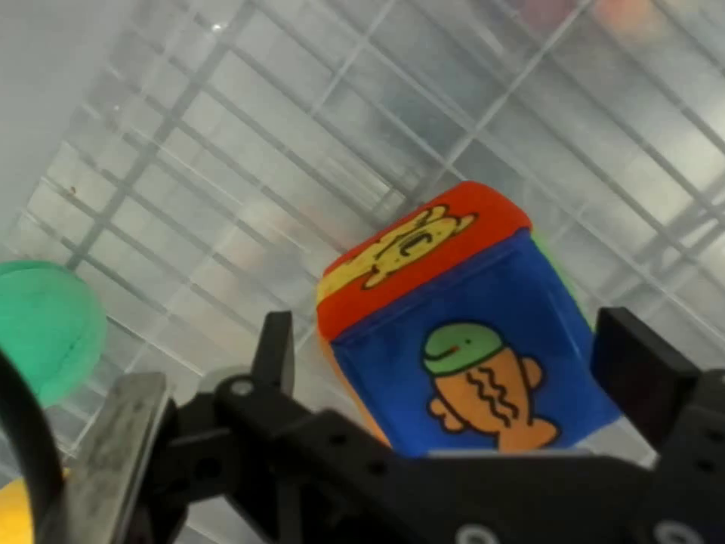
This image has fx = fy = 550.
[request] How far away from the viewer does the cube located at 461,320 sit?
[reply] From the viewpoint of this photo, the cube located at 461,320 is 16 centimeters away.
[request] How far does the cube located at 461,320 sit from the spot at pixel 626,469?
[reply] Straight-line distance, the spot at pixel 626,469 to the cube located at 461,320: 7 centimeters.
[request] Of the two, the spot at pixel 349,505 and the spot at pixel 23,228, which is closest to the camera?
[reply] Weighing the spot at pixel 349,505 against the spot at pixel 23,228 for camera distance, the nearer is the spot at pixel 349,505.
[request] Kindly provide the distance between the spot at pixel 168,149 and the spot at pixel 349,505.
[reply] The estimated distance from the spot at pixel 349,505 to the spot at pixel 168,149 is 19 centimeters.
